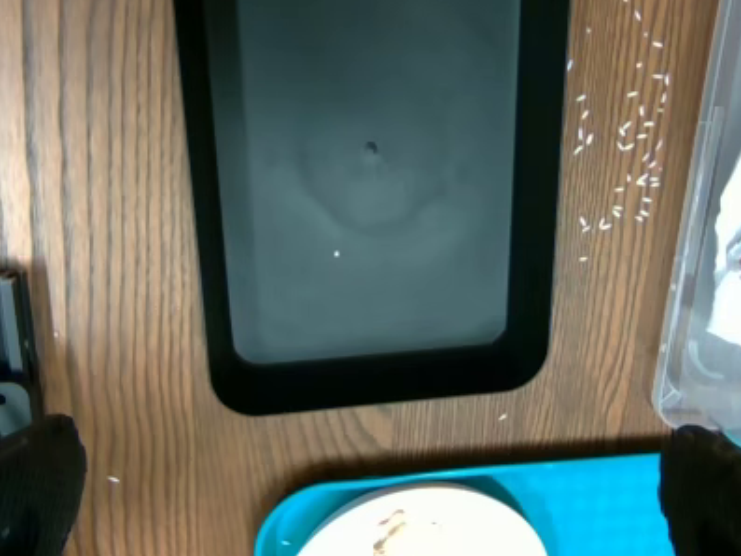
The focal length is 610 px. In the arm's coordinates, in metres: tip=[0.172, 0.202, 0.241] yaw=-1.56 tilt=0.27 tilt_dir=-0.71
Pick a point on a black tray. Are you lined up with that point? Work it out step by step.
Black tray: pixel (370, 12)
Where the gripper would land: (292, 182)
Offset right in the image ≈ 0.042 m
Offset up in the image ≈ 0.090 m
Image right, in the arm's axes = (cos(yaw), sin(yaw)) = (cos(-1.56), sin(-1.56)) = (0.011, -1.000)
Image up, in the arm's axes = (-sin(yaw), cos(yaw)) = (1.000, 0.011)
Move = offset right × image right + offset up × image up = 0.042 × (0.011, -1.000) + 0.090 × (1.000, 0.011) = (0.090, -0.041) m
Target = tip + move = (0.172, 0.202) + (0.090, -0.041) = (0.262, 0.161) m
Distance to move = √(0.090² + (-0.041)²) = 0.099 m
Lined up (within 0.02 m)? 0.099 ≥ 0.02, so no
